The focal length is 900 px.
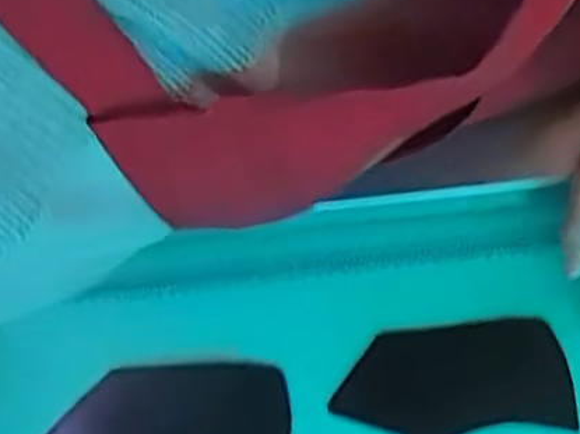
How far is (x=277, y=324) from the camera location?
527mm

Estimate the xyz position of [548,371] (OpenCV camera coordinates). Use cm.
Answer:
(14.5, 8.7, 49.6)

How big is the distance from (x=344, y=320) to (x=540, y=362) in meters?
0.12

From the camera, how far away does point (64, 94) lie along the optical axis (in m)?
0.25

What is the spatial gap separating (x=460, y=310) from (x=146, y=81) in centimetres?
31.8

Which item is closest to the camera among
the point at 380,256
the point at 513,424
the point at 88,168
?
the point at 88,168

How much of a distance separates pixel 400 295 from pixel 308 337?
60 millimetres

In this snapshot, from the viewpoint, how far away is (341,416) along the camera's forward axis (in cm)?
49.3

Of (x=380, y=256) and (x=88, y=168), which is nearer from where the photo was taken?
(x=88, y=168)

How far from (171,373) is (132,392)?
2.4 centimetres

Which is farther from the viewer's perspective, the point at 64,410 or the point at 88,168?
the point at 64,410

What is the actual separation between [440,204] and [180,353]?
179 millimetres

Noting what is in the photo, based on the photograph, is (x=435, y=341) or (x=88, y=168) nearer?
(x=88, y=168)

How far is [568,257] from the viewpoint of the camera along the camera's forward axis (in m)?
0.51

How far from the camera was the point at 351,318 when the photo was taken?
527 mm

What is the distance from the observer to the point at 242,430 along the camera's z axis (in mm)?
494

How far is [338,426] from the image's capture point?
0.49m

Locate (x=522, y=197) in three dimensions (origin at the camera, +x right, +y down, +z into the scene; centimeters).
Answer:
(14.0, -1.2, 53.8)

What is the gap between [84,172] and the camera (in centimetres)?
26.6

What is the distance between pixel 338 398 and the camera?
499 mm

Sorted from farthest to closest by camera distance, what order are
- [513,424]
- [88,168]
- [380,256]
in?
[380,256] > [513,424] > [88,168]

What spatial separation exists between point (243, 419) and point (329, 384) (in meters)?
0.05

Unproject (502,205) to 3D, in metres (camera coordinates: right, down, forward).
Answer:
(0.129, -0.007, 0.539)
